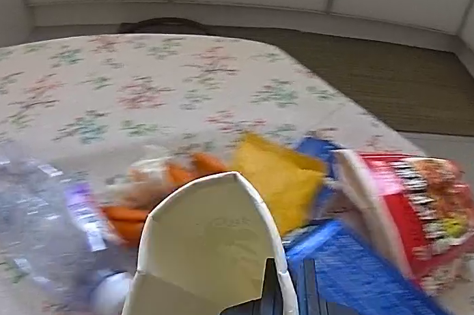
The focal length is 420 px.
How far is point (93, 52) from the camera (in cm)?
42.9
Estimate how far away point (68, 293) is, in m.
0.240
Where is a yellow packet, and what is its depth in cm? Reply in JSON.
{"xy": [287, 177], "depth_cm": 32.2}
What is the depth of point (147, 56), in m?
0.443
